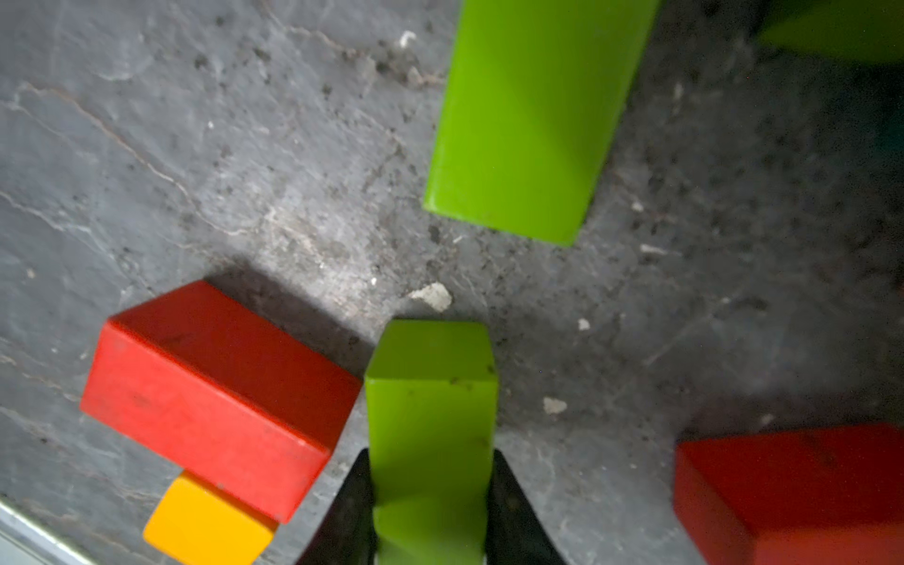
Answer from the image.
Would you need to slide right to line up with the red block at [215, 391]? (yes/no)

No.

Could you tell me how far to the left or right the green block at [430, 386] is from the fingers?

Left by 0.2cm.

